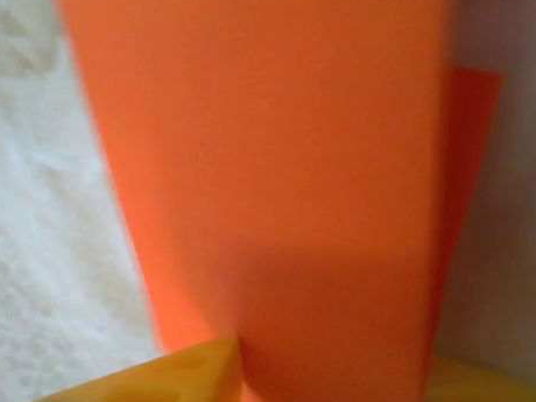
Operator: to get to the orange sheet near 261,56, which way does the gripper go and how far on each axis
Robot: Left by 1 centimetre, then up by 6 centimetres, then back by 1 centimetre
